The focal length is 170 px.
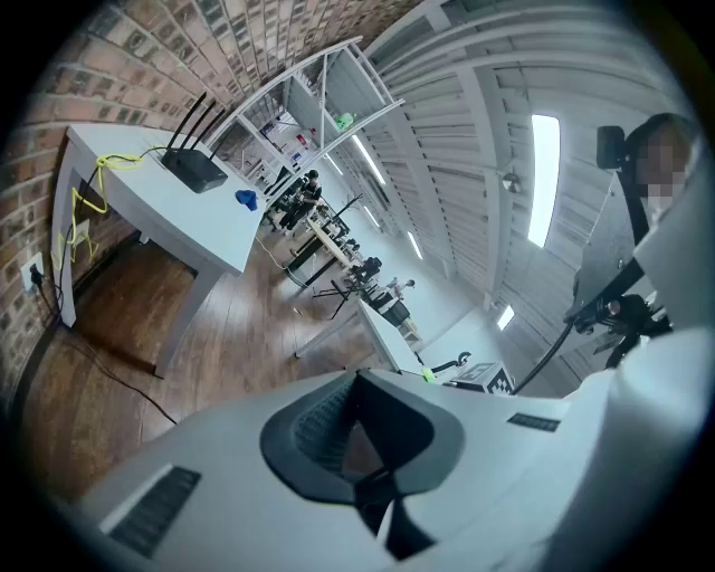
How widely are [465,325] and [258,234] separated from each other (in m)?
5.257

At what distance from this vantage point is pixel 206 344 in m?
0.773

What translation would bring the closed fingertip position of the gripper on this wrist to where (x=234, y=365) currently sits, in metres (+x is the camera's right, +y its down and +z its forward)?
(-0.781, 0.465, 0.744)

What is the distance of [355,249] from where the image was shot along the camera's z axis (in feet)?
13.261

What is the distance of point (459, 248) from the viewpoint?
155.25 inches

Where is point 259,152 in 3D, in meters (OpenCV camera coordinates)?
(-1.188, -1.592, 1.569)

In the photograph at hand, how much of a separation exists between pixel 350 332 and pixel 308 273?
129.0 centimetres

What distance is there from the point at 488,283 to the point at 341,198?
13.459 feet

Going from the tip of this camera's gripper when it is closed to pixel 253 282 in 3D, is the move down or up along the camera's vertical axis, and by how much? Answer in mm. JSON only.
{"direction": "up", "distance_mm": 66}

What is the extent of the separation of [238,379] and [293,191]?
3.328m

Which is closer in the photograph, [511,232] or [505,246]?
[511,232]

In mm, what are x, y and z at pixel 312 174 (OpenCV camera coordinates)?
(-880, -2109, 2883)

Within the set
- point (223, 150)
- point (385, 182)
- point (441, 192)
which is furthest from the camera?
point (385, 182)

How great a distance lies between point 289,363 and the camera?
1288 mm

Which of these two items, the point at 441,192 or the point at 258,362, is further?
the point at 441,192

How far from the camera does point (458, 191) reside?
2.611m

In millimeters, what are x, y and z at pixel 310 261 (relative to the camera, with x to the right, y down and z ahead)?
(-993, -446, 3424)

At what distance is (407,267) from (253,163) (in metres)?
4.125

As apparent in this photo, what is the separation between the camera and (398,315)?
393.0cm

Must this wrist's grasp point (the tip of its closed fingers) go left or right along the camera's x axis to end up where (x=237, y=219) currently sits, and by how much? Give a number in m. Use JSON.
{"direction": "left", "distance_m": 0.424}

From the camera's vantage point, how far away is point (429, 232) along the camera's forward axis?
435.5 cm

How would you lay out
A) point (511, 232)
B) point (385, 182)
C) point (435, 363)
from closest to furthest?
point (511, 232) < point (385, 182) < point (435, 363)

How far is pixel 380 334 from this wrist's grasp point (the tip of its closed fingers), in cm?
106.0

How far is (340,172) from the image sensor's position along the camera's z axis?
387.2cm

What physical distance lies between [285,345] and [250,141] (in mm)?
2205

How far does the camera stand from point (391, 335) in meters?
1.319

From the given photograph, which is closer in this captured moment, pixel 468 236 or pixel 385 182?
pixel 468 236
